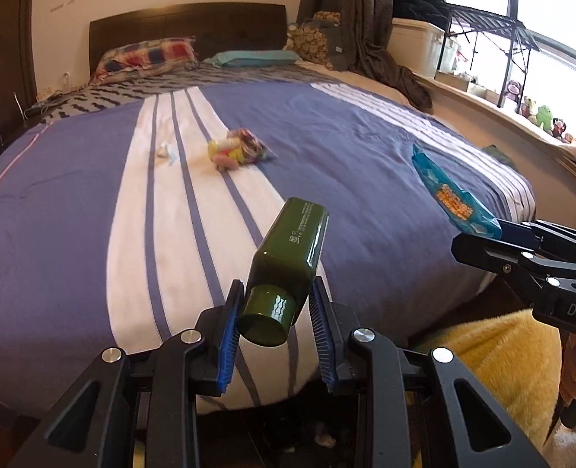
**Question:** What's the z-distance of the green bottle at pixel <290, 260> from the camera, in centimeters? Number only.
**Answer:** 10.3

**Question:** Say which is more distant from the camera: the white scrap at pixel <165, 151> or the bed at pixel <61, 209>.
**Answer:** white scrap

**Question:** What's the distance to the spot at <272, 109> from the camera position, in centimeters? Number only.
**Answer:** 60.8

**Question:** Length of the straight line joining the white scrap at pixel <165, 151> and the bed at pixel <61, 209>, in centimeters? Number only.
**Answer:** 20.1

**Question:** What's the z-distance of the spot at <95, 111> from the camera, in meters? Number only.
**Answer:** 0.663

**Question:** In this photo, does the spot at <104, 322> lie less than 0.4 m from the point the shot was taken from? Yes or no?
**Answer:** Yes.

